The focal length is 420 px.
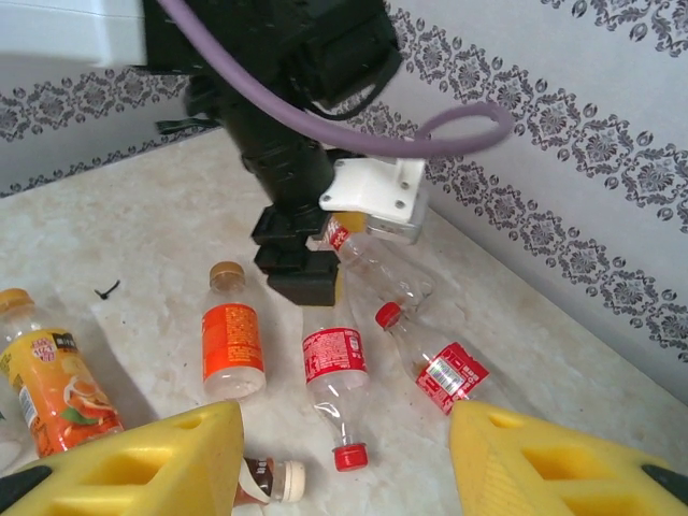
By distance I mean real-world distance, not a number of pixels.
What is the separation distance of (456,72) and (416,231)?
1.076 feet

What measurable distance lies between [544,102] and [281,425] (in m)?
0.45

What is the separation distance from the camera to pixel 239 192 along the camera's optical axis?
629 mm

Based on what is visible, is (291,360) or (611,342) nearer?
(291,360)

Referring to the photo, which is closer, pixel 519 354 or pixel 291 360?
pixel 291 360

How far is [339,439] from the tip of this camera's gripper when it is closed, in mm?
341

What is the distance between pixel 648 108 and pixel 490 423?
0.46 meters

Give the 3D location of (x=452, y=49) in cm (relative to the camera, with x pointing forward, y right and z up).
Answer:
(52.6, 13.5, 26.6)

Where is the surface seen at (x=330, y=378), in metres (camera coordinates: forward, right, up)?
(0.404, -0.013, -0.111)

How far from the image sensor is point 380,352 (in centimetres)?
48.7

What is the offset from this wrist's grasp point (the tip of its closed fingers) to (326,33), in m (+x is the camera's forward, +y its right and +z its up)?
(0.148, -0.011, 0.166)

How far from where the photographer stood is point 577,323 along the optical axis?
1.802 feet

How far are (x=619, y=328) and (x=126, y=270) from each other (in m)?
0.62

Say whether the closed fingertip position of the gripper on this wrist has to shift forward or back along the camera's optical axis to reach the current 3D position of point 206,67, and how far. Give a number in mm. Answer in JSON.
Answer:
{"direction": "forward", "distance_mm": 129}

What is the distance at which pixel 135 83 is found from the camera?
65.9 cm

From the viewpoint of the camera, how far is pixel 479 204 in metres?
0.60

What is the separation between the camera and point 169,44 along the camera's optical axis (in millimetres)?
205

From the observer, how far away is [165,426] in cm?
7.8

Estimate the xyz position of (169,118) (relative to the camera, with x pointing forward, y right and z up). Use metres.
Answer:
(0.738, -0.307, 0.252)

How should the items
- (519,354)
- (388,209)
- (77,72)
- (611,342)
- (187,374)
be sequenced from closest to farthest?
(388,209) < (187,374) < (519,354) < (611,342) < (77,72)

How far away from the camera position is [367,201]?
0.988ft

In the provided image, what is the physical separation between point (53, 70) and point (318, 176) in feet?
1.65

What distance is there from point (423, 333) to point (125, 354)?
1.044 feet

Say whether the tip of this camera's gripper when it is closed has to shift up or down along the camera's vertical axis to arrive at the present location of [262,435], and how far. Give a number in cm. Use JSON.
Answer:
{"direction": "down", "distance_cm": 13.3}

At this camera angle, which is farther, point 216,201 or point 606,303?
point 216,201

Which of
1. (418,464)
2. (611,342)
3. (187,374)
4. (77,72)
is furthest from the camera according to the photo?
(77,72)

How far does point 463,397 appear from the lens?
0.40m
